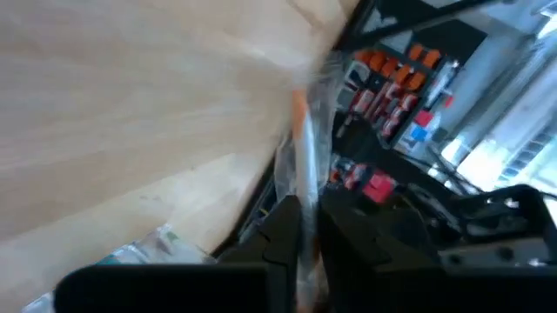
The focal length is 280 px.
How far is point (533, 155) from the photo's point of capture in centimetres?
369.4

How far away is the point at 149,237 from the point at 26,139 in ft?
0.647

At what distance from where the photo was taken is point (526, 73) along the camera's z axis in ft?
12.329

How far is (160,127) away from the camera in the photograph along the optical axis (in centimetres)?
21.0

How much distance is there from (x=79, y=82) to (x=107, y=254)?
179mm

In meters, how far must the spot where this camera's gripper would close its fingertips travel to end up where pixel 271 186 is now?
0.544

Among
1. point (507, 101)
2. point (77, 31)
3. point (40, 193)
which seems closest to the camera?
point (77, 31)

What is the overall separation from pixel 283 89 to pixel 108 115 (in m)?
0.278

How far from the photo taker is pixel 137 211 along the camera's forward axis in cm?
25.1

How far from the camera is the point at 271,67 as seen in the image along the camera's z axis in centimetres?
32.4

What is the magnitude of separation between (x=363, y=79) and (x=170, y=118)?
6.819 ft

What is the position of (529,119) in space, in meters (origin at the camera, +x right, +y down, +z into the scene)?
(3.349, -0.516, 3.733)

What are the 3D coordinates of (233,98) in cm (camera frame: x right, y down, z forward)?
(-4.7, -6.0, 28.5)

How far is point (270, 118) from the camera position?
0.431m

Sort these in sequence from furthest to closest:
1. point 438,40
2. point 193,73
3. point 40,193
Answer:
point 438,40 → point 193,73 → point 40,193

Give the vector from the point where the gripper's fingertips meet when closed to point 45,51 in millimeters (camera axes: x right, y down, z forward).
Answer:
(-107, -62, 5)

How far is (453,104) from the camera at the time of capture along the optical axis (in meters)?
4.064

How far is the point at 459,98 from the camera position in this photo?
4.051m

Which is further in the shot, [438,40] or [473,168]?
[473,168]

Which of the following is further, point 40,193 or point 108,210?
point 108,210

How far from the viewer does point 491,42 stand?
3885 millimetres

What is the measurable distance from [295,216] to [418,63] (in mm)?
2478

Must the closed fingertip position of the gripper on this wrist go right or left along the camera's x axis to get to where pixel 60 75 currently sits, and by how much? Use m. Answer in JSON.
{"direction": "left", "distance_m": 0.109}

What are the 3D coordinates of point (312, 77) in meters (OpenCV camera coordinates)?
(0.061, -0.148, 0.519)

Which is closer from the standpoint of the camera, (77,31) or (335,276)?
(335,276)

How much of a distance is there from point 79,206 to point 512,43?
514.3 cm

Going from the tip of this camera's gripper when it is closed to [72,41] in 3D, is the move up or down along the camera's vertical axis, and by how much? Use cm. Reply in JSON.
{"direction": "up", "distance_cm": 6.9}
